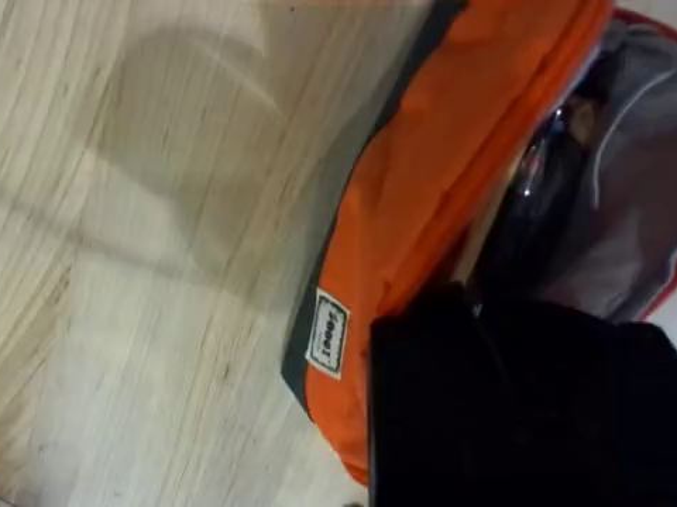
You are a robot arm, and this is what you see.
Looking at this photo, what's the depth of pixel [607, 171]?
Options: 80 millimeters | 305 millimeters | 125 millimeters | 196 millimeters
196 millimeters
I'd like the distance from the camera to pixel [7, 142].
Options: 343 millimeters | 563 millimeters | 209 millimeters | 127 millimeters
209 millimeters
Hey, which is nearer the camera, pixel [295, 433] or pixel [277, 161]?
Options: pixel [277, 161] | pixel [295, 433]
pixel [277, 161]
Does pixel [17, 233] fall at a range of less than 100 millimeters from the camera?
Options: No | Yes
No
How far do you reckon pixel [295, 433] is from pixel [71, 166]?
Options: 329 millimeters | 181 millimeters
181 millimeters
